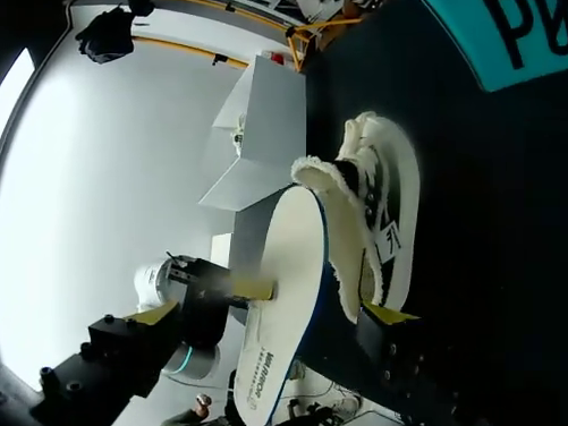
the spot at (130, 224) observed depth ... 130.2 centimetres
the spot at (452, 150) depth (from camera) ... 21.3 centimetres
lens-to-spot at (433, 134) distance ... 23.7 centimetres
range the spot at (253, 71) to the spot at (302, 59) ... 183.6 centimetres
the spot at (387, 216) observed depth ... 22.7 centimetres
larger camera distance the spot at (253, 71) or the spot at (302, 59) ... The spot at (302, 59)
